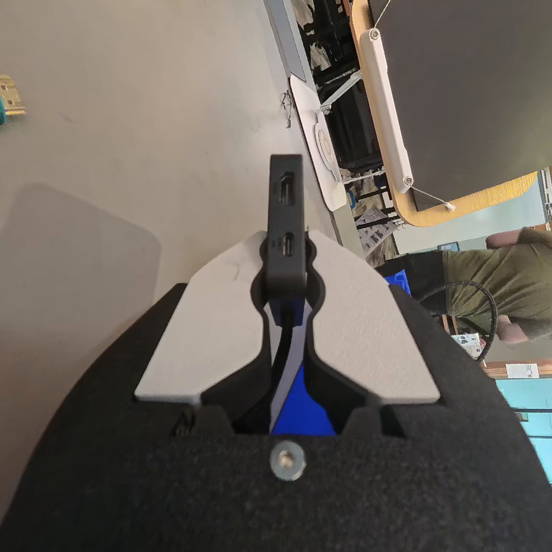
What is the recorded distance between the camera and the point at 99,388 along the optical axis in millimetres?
68

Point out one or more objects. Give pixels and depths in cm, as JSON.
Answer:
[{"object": "switch", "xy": [287, 225], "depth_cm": 10.1}]

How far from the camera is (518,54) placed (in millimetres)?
394

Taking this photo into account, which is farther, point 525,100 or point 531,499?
point 525,100

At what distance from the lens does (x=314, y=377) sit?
7.3cm

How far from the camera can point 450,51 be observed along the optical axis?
1.218ft

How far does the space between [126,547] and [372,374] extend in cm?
5.1

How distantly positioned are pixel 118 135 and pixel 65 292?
9.3 centimetres

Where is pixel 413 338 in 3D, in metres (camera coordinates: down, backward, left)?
(0.016, -0.076, -0.036)

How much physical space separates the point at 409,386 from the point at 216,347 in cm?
4.6

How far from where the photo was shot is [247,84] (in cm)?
31.5

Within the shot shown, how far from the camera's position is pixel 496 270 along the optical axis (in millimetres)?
1266

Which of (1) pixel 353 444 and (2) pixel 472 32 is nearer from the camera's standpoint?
(1) pixel 353 444

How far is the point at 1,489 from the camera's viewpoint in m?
0.11

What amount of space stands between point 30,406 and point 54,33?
0.17m

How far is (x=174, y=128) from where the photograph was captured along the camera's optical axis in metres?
0.20

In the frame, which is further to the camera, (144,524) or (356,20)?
(356,20)

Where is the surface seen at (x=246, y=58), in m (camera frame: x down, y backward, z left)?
(-0.250, -0.324, 0.033)
